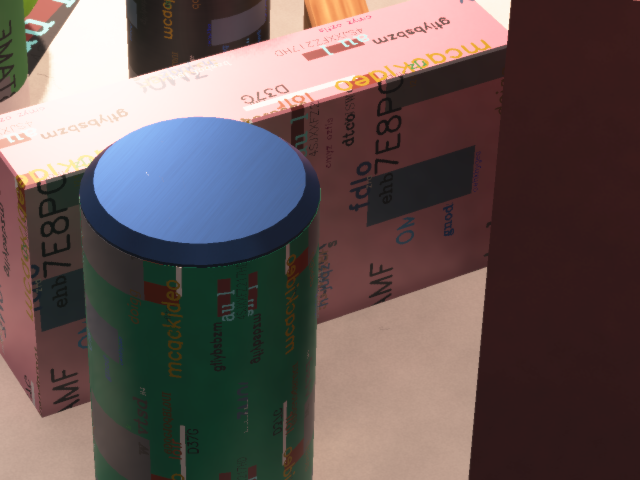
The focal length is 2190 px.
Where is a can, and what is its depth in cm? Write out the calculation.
Pixel: (201, 303)
Endpoints: (85, 298), (317, 298)
Size in pixels = 317 - 85 = 232 px
Real size ≈ 6.5 cm
Depth = focal length * real size / size in pixels = 2190 * 6.5 / 232 = 61.4 cm
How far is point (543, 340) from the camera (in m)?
0.556
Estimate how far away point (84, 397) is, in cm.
70.3
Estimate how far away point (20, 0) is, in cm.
80.2
